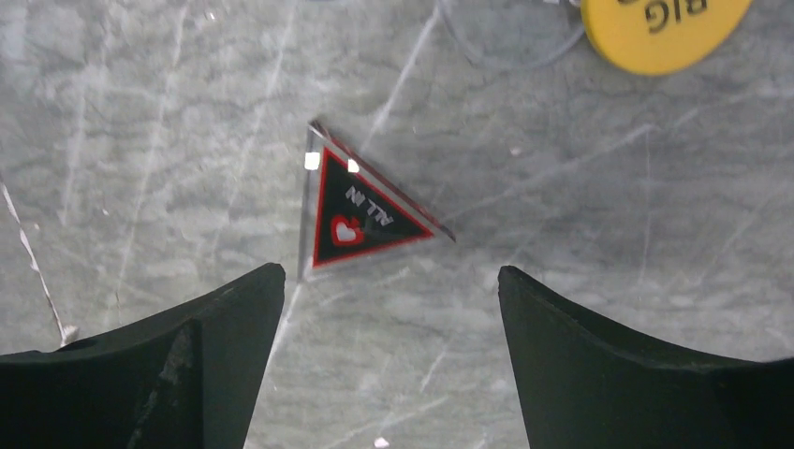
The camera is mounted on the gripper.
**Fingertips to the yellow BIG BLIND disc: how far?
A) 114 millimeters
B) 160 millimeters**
A

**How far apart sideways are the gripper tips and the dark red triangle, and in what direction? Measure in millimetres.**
10 millimeters left.

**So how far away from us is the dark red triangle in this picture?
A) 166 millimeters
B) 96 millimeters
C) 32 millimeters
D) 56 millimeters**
A

